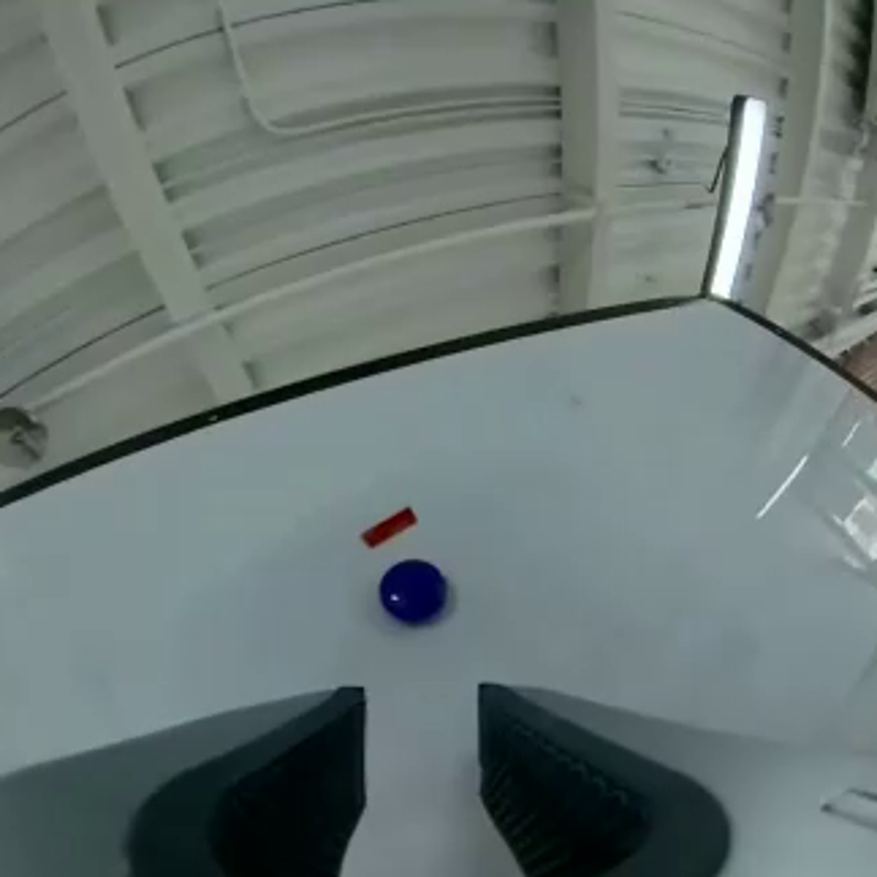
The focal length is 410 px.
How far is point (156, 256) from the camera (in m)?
0.927
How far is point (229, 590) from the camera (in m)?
0.186
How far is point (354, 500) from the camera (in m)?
0.220
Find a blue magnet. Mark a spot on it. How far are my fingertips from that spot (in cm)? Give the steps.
Where the fingertips would meet: at (449, 676), depth ≈ 11.0 cm
Blue magnet: at (414, 593), depth ≈ 17.1 cm
Ahead = object depth − fingertip depth = 17.1 − 11.0 = 6.1 cm
Right of the fingertips ≈ -1.1 cm
Down from the fingertips ≈ -0.9 cm
Total distance = √(ahead² + right² + down²) = √(6.1² + (-1.1)² + (-0.9)²) = 6.3 cm
